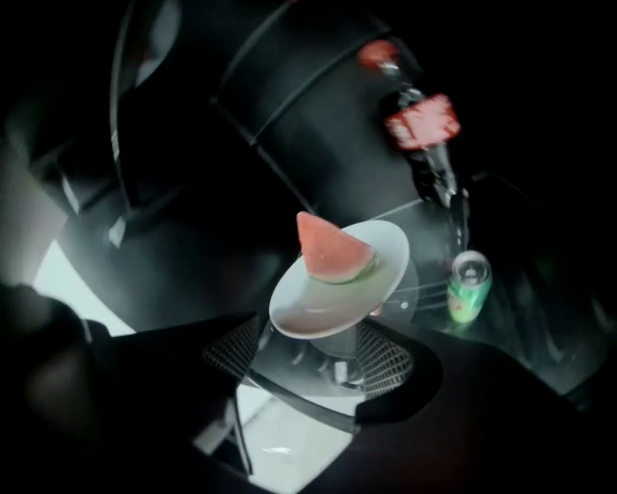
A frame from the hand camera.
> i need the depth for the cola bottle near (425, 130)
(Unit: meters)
approx. 0.076 meters
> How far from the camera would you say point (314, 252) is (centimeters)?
approx. 11.5 centimeters
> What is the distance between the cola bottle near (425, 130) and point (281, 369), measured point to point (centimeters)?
approx. 30.6 centimeters
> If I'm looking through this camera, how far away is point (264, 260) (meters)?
approx. 0.193 meters
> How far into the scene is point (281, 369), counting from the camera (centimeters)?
approx. 16.8 centimeters
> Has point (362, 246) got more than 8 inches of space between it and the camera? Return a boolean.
false
